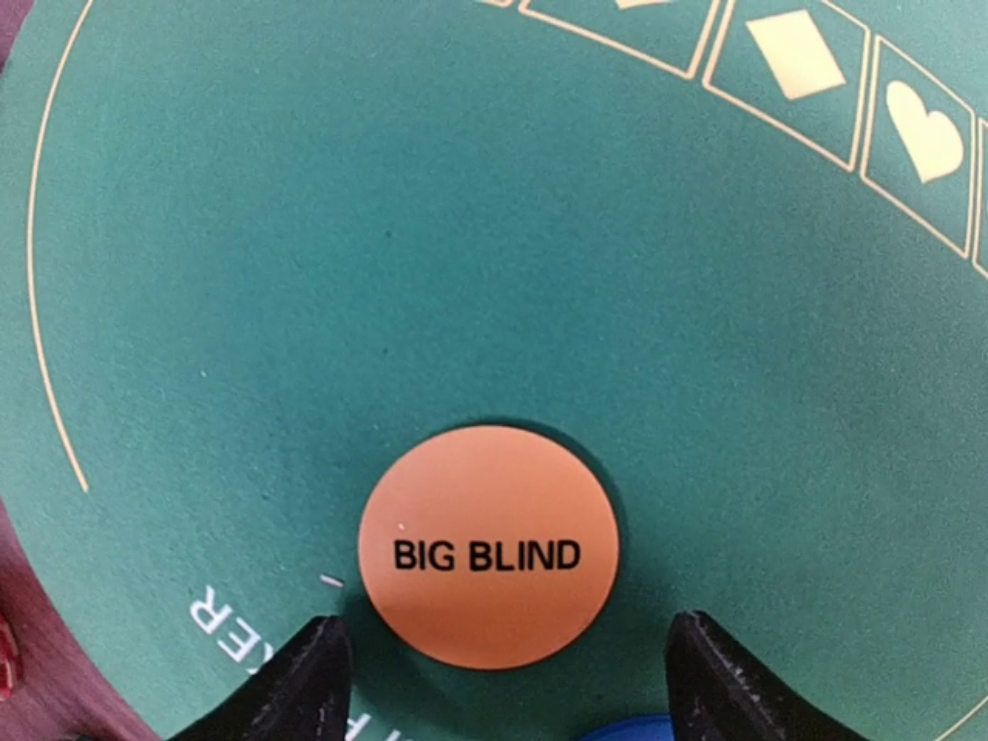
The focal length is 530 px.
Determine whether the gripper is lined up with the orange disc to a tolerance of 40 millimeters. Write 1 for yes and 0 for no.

1

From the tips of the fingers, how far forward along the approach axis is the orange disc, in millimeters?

Approx. 10 millimeters

